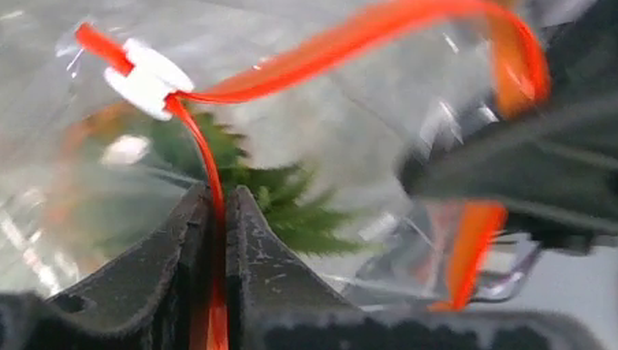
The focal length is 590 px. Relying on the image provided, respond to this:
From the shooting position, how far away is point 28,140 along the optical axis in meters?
0.333

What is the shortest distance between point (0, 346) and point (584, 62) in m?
0.167

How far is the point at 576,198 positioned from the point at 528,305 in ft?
1.775

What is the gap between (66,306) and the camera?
0.071 meters

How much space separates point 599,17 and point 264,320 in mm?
165

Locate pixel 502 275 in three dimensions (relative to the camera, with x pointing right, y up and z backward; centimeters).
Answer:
(19.6, -10.1, -64.0)

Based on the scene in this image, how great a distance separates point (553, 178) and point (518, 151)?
2.2cm

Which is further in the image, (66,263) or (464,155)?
(66,263)

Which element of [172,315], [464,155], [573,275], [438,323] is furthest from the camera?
[573,275]

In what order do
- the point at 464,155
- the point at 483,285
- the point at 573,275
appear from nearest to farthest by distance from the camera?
the point at 464,155
the point at 483,285
the point at 573,275

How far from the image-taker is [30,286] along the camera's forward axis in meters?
0.337

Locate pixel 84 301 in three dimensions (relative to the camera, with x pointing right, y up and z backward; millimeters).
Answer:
(-29, -16, -75)

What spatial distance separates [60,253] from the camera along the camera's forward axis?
13.74 inches

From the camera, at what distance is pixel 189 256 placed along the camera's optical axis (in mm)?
96

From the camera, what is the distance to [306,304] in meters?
0.077

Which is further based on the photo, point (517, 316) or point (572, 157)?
point (572, 157)

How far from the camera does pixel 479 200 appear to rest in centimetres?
18.1

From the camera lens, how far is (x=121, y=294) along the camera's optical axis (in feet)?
0.256

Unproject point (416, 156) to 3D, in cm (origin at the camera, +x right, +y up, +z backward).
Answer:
(3.0, 0.6, -17.4)

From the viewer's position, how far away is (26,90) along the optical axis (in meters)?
0.332

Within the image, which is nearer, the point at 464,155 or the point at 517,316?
the point at 517,316

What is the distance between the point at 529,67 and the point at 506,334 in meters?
0.147

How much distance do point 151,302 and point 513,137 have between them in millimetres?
121
